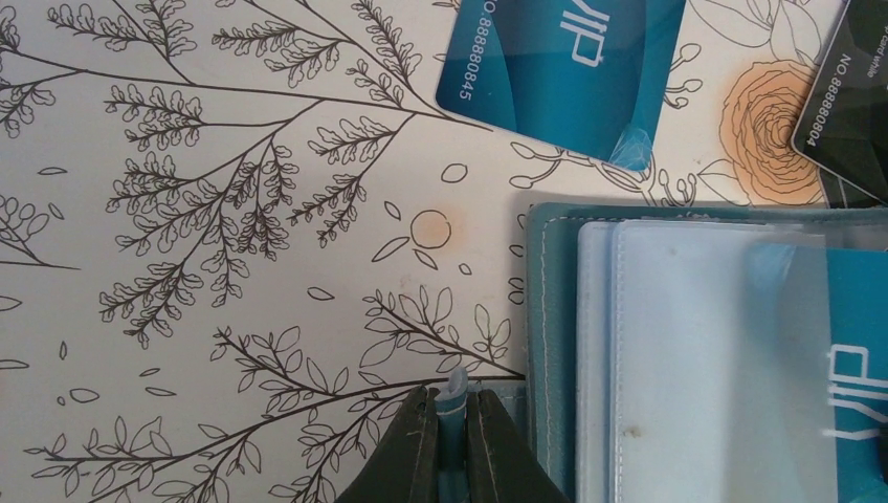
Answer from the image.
If I'm looking into the lens and want the blue VIP card at pixel x=556, y=73 moved next to the sleeved VIP card at pixel x=840, y=136, do I move it to my right or left?
Answer: left
The sleeved VIP card at pixel x=840, y=136 would linger in the frame longest under a pan in which direction, left or right?
Answer: right
